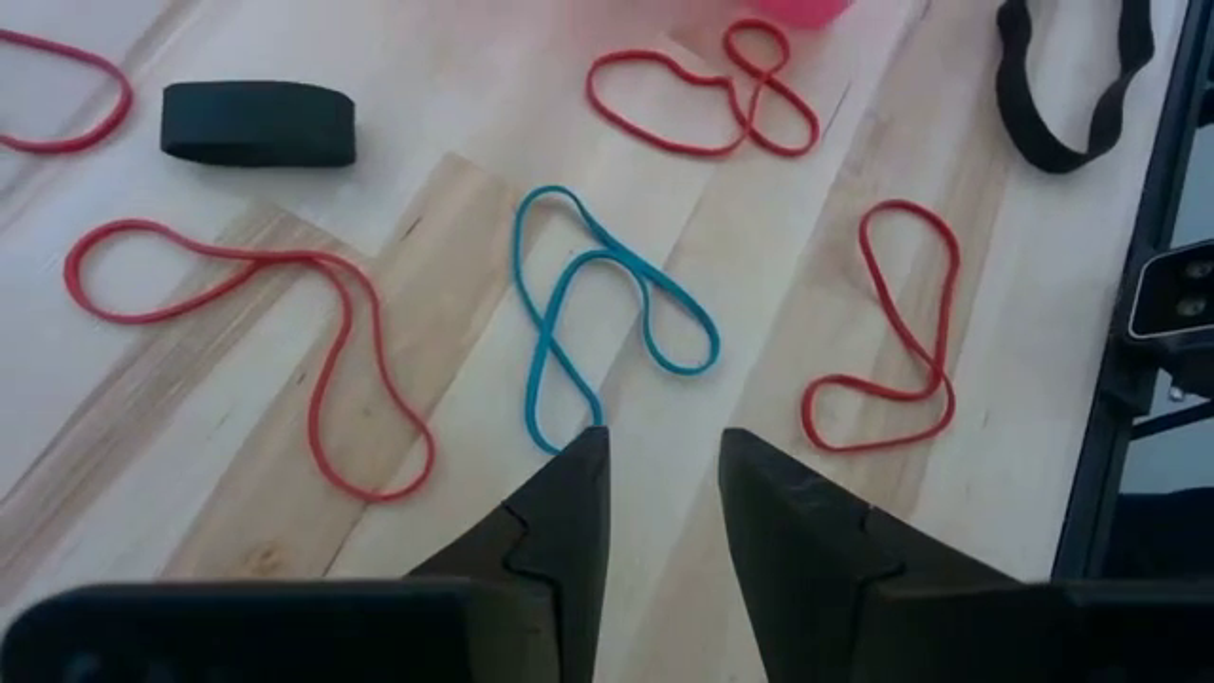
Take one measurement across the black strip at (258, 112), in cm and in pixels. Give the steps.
Actual span: about 2.5 cm
Edges: (258, 82), (258, 166)
Span in pixels = 166 - 82 = 84 px
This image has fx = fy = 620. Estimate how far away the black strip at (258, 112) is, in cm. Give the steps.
Depth = focal length * actual span / span in pixels = 620 * 2.5 / 84 = 18.5 cm
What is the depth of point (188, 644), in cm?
3.5
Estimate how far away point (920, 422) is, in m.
0.235
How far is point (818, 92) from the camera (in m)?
0.260
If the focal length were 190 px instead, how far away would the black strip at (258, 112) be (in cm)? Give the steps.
Depth = focal length * actual span / span in pixels = 190 * 2.5 / 84 = 5.7 cm
